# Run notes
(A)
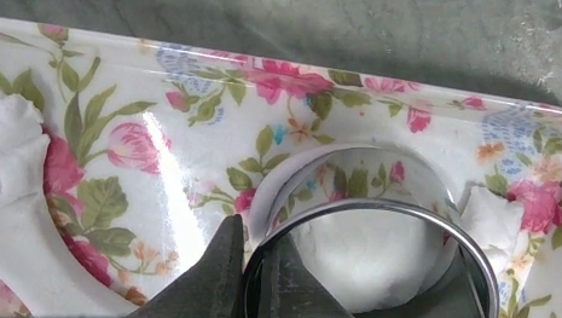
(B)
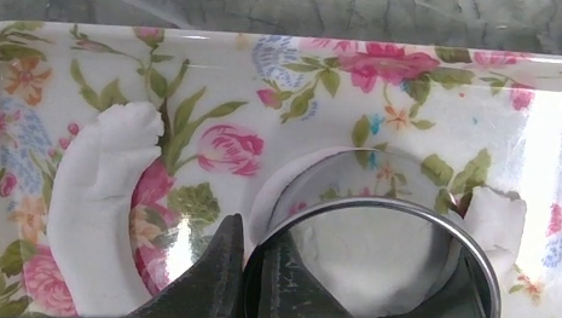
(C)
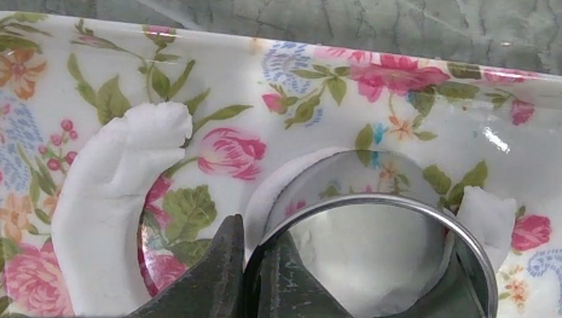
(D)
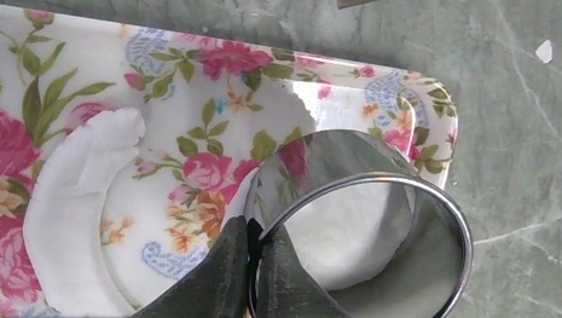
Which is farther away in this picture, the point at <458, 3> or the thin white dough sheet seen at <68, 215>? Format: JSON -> {"result": "point at <458, 3>"}
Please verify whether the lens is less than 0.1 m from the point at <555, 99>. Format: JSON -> {"result": false}
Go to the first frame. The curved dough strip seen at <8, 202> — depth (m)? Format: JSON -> {"result_m": 0.164}
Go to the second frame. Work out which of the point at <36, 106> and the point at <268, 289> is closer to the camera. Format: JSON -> {"result": "point at <268, 289>"}
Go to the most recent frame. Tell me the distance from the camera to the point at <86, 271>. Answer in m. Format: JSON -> {"result_m": 0.181}
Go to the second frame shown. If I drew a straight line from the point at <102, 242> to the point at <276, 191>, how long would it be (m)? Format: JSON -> {"result_m": 0.056}
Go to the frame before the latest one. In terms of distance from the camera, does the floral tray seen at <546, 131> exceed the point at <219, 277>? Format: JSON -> {"result": true}
